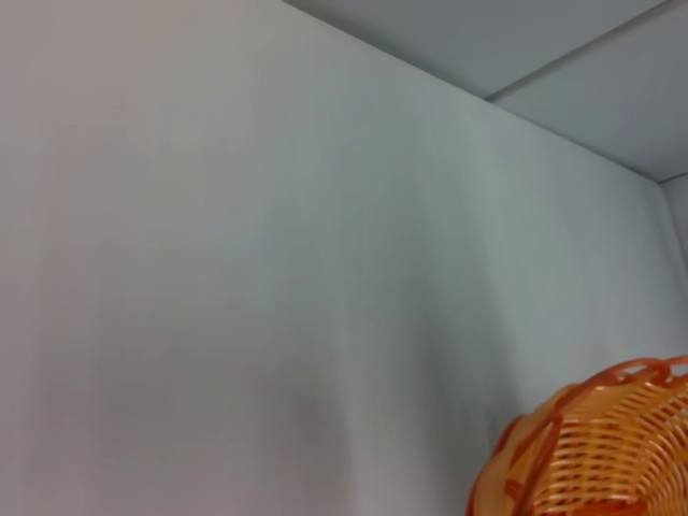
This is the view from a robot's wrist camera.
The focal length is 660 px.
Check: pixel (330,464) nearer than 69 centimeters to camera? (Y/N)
Y
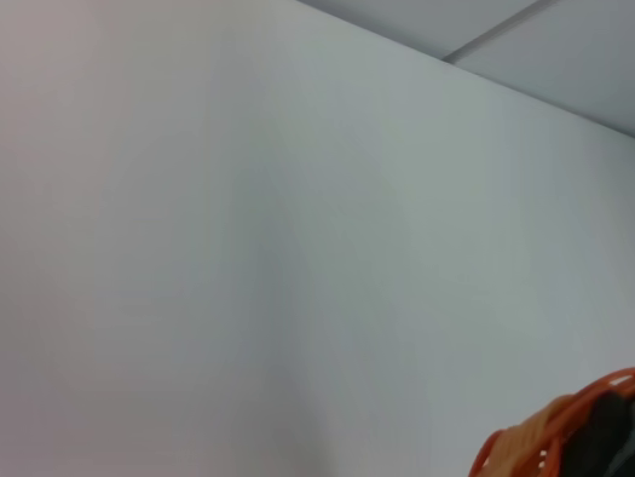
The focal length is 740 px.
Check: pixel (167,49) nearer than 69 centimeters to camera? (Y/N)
Y
